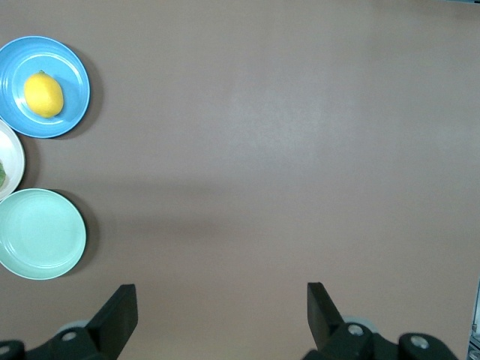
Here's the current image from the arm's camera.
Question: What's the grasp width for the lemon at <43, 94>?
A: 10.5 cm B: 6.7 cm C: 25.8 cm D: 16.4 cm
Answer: B

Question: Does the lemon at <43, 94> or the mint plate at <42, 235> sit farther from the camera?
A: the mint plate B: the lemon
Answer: A

